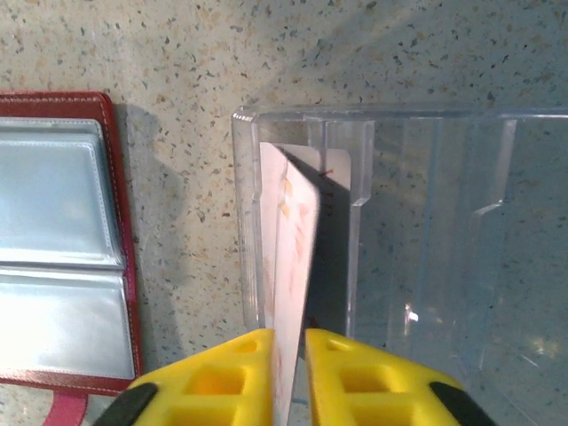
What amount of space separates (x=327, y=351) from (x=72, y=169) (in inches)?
5.26

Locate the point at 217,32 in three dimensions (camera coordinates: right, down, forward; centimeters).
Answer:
(-2.7, -7.3, 13.7)

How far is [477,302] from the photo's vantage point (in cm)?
15.7

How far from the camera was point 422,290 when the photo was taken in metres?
0.16

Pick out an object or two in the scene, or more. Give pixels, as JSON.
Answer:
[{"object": "pale whitish-pink credit card", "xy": [293, 235]}, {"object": "clear plastic slotted box", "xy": [426, 222]}]

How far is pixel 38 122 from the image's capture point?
5.82 inches

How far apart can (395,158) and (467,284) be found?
0.07 m

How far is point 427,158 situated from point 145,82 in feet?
0.40

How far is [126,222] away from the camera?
165 millimetres

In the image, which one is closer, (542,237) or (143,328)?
(542,237)

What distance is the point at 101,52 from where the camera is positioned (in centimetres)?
14.5

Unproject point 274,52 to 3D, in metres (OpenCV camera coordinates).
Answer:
(-0.004, -0.065, 0.137)

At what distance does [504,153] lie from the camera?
0.452 ft

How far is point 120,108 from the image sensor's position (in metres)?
0.15

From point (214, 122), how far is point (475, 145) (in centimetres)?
10.8

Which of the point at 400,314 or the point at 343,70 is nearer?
the point at 343,70

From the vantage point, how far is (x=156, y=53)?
5.61 inches

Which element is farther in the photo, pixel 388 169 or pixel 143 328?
pixel 143 328
